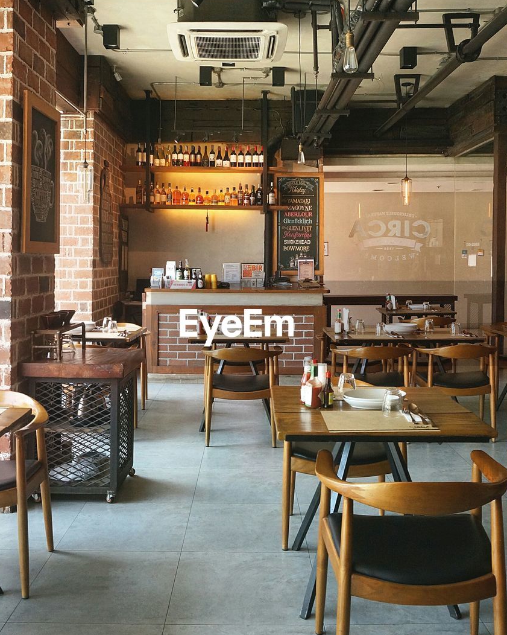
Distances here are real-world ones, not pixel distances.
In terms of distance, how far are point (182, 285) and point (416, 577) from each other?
5852 mm

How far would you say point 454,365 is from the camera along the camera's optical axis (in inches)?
282

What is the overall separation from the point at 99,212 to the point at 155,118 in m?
2.23

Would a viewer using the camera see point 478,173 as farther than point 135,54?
Yes

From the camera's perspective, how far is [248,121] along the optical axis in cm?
890

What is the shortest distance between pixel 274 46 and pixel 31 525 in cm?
402

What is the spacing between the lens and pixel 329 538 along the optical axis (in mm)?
2139

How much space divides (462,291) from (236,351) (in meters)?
6.38

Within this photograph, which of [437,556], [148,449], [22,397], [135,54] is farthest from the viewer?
[135,54]

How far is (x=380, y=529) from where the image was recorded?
216 centimetres

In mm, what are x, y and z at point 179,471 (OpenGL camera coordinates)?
(-474, -981, -4271)

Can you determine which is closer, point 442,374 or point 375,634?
point 375,634

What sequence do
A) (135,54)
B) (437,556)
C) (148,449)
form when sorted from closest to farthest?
1. (437,556)
2. (148,449)
3. (135,54)

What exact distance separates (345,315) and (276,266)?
11.4ft

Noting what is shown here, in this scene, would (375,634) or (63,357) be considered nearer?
(375,634)

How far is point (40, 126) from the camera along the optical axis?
3930 millimetres

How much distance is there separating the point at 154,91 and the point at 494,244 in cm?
461

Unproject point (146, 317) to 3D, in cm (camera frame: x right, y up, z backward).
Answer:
(-120, 0, -747)

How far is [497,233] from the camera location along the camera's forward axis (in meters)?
8.06

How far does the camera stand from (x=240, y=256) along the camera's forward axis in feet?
30.6

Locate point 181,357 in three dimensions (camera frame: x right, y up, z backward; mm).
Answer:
(-812, -444, -7509)

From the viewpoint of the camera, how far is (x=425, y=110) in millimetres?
9412

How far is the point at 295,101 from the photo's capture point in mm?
8296
